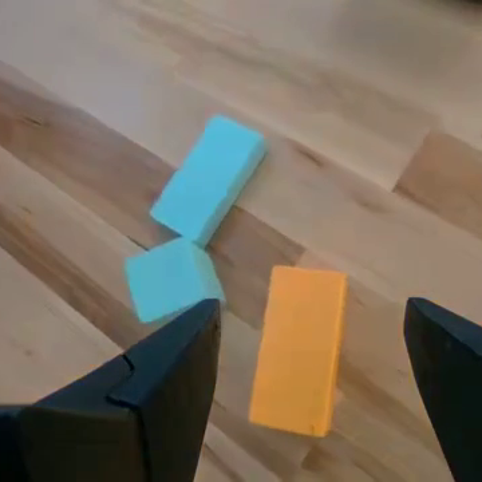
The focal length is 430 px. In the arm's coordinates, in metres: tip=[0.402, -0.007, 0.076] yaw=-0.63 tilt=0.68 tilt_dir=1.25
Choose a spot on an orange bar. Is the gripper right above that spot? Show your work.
Orange bar: at (299, 350)
Going straight down, the gripper lands at: (342, 333)
Offset right in the image ≈ -0.017 m
Offset up in the image ≈ -0.006 m
Image right, in the arm's axes = (cos(yaw), sin(yaw)) = (cos(-0.63), sin(-0.63)) = (0.808, -0.589)
Image up, in the arm's axes = (-sin(yaw), cos(yaw)) = (0.589, 0.808)
Move = offset right × image right + offset up × image up = -0.017 × (0.808, -0.589) + (-0.006) × (0.589, 0.808) = (-0.017, 0.005) m
New position = tip + move = (0.402, -0.007) + (-0.017, 0.005) = (0.385, -0.002) m
Length of the move = √((-0.017)² + 0.005²) = 0.018 m
Lined up (within 0.02 m)? 0.018 < 0.02, so yes
